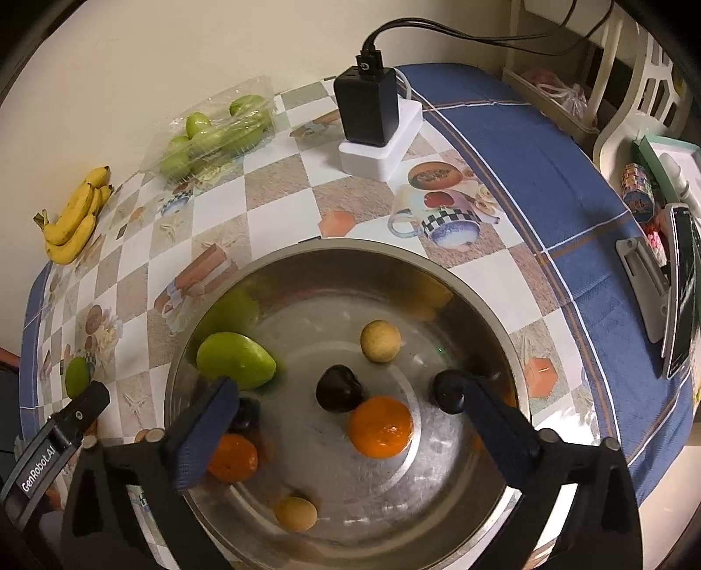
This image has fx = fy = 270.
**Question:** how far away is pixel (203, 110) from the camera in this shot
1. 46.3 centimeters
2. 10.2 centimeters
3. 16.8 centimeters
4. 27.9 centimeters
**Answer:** 4

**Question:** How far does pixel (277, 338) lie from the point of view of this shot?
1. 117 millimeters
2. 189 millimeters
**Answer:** 2

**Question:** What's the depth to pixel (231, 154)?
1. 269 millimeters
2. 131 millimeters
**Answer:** 1

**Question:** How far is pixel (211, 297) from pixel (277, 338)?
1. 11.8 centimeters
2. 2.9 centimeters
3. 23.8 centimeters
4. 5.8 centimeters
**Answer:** 4

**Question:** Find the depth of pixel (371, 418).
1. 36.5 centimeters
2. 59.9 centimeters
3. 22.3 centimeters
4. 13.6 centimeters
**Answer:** 4

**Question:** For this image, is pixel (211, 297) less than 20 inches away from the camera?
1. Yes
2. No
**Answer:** 1

